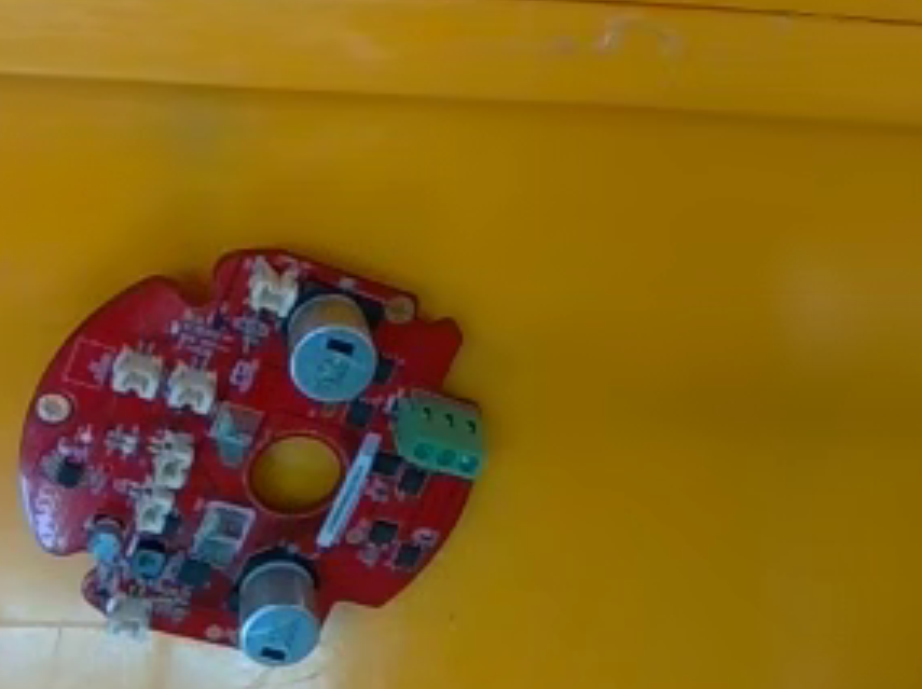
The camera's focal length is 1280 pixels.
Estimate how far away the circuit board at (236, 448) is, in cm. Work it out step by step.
Physical size ≈ 8.7 cm
Edge pixels: (23, 498), (448, 400)
Size in pixels = √((448 - 23)² + (498 - 400)²) = 436 px
Depth = focal length × physical size / size in pixels = 1280 × 8.7 / 436 = 25.5 cm
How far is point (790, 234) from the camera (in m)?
0.262
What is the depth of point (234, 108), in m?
0.245
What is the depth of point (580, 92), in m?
0.184
